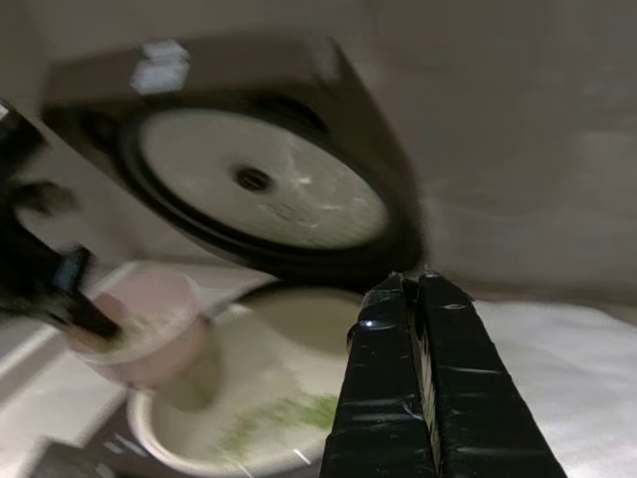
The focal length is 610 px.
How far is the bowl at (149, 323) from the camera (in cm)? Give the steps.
Physical size ~ 11.4 cm
Endpoints: (100, 373), (192, 281)
Size in pixels = sqrt((192 - 100)**2 + (373 - 281)**2) = 130 px
Depth = focal length * physical size / size in pixels = 610 * 11.4 / 130 = 53.5 cm
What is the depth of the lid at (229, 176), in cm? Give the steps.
Physical size ~ 27.0 cm
Endpoints: (115, 136), (419, 245)
Size in pixels = sqrt((419 - 115)**2 + (245 - 136)**2) = 323 px
Depth = focal length * physical size / size in pixels = 610 * 27.0 / 323 = 51.0 cm
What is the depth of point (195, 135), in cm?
46.3
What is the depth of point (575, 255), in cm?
73.0
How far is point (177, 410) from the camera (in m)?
0.574
